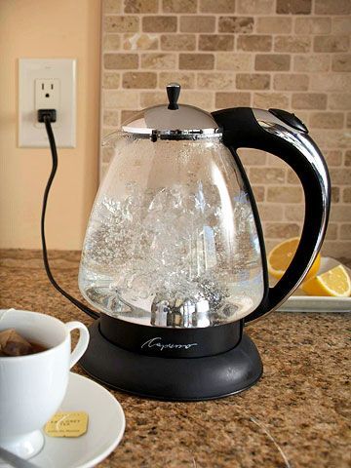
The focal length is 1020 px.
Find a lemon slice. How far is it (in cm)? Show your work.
Pixel: (287, 257)
Opposite edges: (268, 255), (320, 264)
Apparent span = sqrt((320 - 268)^2 + (264 - 255)^2) = 53 px
True span: about 5.7 cm
Distance from the camera = focal length * true span / apparent span = 1020 * 5.7 / 53 = 109.7 cm
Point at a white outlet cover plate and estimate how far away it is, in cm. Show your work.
Pixel: (63, 104)
Opposite edges: (47, 58), (47, 146)
Apparent span = 146 - 58 = 88 px
True span: about 10.8 cm
Distance from the camera = focal length * true span / apparent span = 1020 * 10.8 / 88 = 125.2 cm
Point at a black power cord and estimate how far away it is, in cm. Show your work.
Pixel: (48, 121)
Opposite edges: (42, 109), (79, 308)
Apparent span = sqrt((79 - 42)^2 + (308 - 109)^2) = 202 px
True span: about 24.7 cm
Distance from the camera = focal length * true span / apparent span = 1020 * 24.7 / 202 = 124.7 cm
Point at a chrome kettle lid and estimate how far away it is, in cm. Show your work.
Pixel: (173, 120)
Opposite edges: (124, 122), (214, 121)
Apparent span = sqrt((214 - 124)^2 + (122 - 121)^2) = 90 px
True span: about 7.4 cm
Distance from the camera = focal length * true span / apparent span = 1020 * 7.4 / 90 = 83.9 cm
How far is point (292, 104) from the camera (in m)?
1.258
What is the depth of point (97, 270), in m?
0.873
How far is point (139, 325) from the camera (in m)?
0.831
